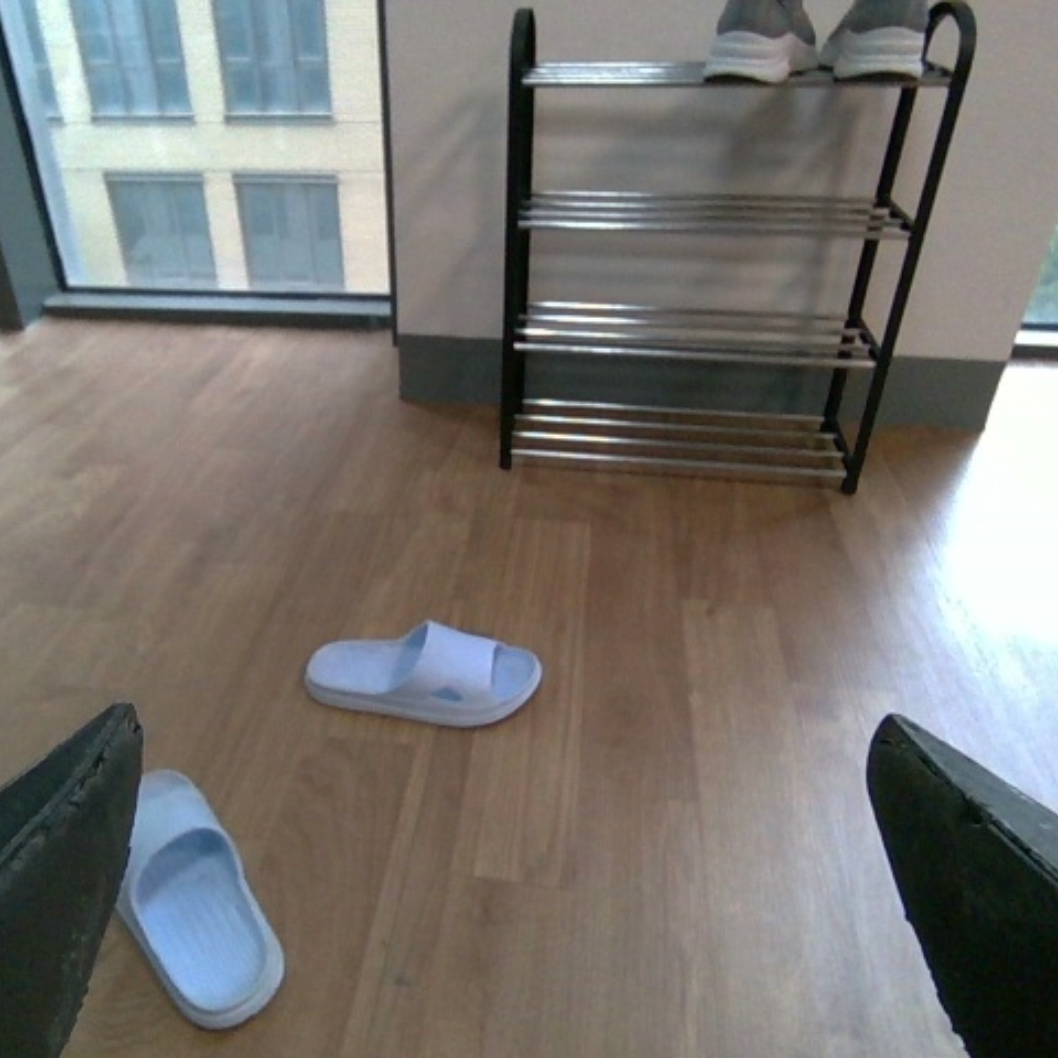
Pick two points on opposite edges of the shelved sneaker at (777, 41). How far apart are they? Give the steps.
True span ≈ 11.7 cm
Opposite edges: (715, 41), (814, 41)
Apparent span = 814 - 715 = 99 px
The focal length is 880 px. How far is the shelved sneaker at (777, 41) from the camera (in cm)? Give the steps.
Distance from the camera = focal length * true span / apparent span = 880 * 11.7 / 99 = 104.0 cm
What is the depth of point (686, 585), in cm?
100.8
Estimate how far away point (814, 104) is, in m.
1.172
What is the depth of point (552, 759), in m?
0.789
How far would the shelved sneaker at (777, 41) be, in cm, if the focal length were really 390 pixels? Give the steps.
Distance from the camera = focal length * true span / apparent span = 390 * 11.7 / 99 = 46.1 cm
